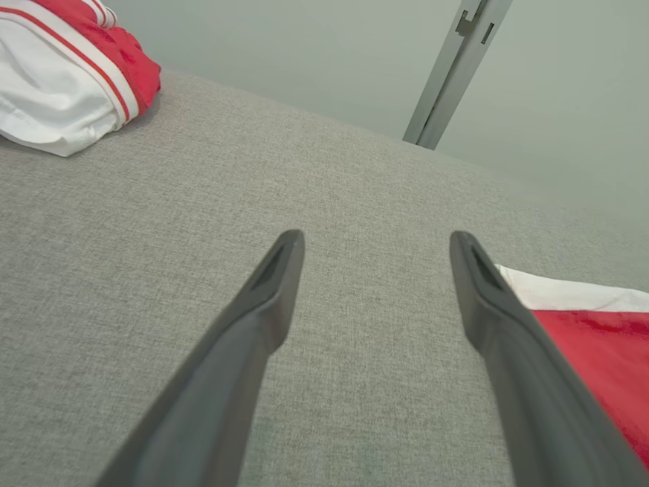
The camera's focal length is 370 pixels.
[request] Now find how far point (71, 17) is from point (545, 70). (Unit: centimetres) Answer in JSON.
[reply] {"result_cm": 70.3}
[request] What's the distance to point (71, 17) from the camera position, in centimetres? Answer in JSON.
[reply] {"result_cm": 24.7}
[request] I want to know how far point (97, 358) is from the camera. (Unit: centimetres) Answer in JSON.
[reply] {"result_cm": 16.5}
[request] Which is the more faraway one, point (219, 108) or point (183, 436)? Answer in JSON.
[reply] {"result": "point (219, 108)"}
